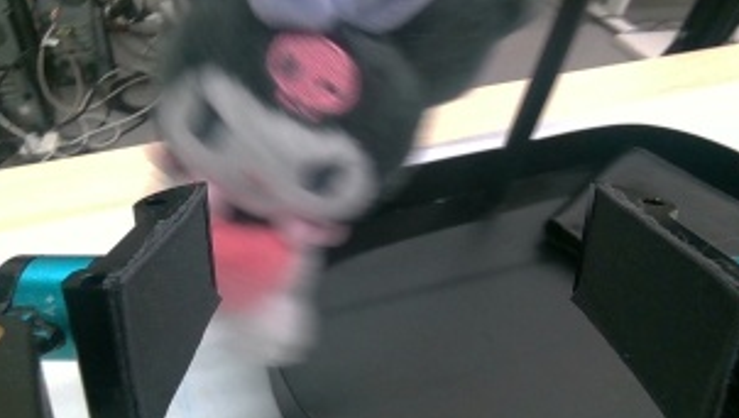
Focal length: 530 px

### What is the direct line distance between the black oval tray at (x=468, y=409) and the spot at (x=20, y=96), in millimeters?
1306 millimeters

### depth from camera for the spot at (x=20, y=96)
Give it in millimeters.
1164 millimeters

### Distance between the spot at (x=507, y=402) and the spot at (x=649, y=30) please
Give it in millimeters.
2279 millimeters

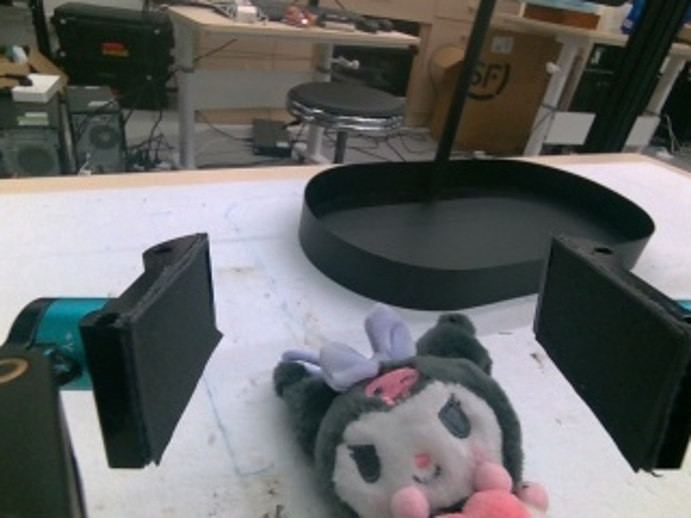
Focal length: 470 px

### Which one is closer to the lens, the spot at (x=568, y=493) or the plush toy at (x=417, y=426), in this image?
the plush toy at (x=417, y=426)

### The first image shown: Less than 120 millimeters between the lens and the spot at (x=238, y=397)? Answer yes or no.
no

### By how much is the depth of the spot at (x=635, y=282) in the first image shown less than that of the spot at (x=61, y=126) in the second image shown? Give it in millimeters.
1189 millimeters

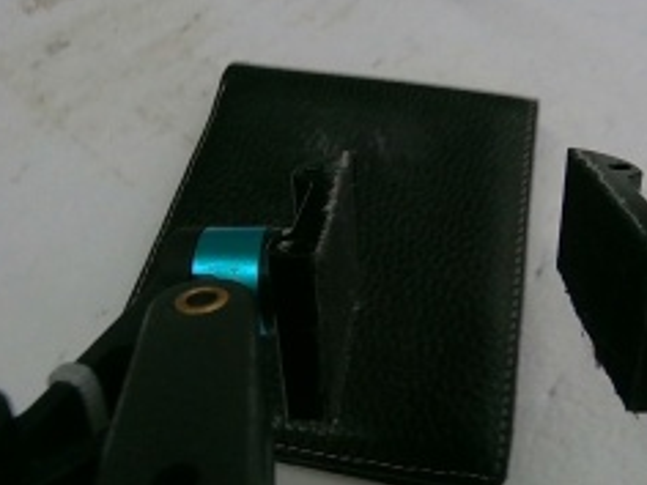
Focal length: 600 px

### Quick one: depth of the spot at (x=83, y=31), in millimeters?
234 millimeters

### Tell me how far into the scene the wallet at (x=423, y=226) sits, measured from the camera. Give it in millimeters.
161 millimeters

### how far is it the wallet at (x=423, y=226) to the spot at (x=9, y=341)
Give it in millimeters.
112 millimeters

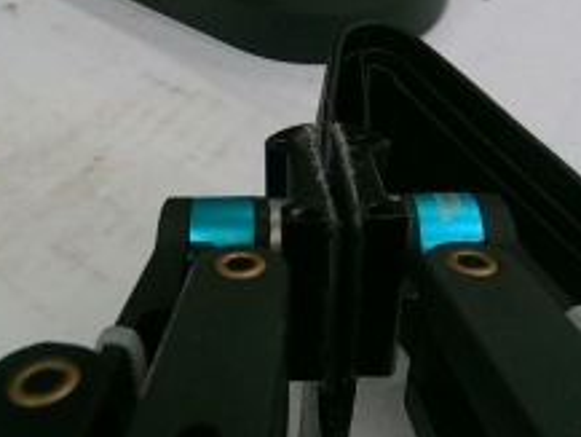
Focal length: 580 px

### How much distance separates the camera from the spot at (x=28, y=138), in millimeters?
265 millimeters

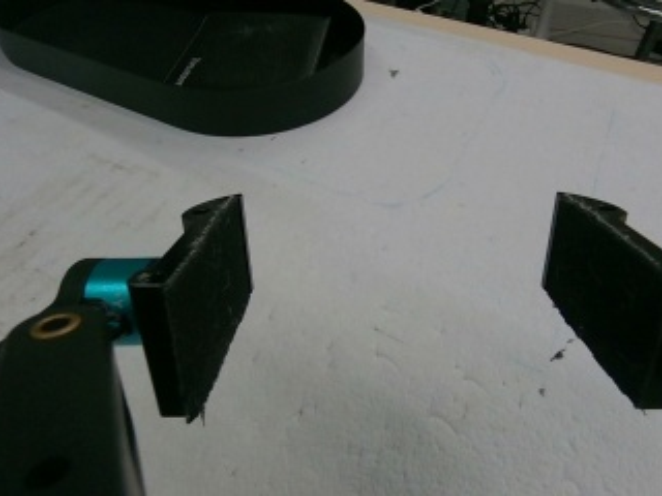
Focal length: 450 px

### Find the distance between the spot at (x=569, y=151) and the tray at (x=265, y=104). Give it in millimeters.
173 millimeters

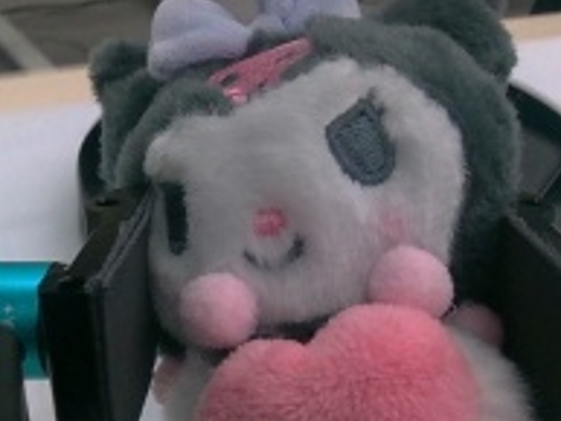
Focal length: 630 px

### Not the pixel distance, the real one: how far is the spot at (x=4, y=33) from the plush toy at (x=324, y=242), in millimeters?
1720 millimeters

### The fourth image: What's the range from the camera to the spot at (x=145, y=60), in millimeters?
299 millimeters

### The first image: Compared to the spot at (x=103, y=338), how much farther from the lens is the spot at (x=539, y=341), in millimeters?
169 millimeters

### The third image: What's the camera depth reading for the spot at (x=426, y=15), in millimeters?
216 millimeters

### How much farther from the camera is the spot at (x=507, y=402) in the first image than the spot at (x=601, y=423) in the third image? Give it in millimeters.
81 millimeters

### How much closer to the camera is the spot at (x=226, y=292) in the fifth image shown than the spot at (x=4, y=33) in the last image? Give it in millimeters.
1490 millimeters

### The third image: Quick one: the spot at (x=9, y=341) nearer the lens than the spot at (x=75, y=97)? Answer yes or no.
yes

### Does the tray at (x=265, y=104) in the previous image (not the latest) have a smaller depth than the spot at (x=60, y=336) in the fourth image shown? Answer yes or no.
no

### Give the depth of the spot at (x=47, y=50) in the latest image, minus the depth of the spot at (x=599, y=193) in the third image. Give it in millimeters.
1581 millimeters

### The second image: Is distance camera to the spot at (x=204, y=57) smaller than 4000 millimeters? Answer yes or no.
yes

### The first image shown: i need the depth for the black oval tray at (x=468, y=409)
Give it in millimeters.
208 millimeters

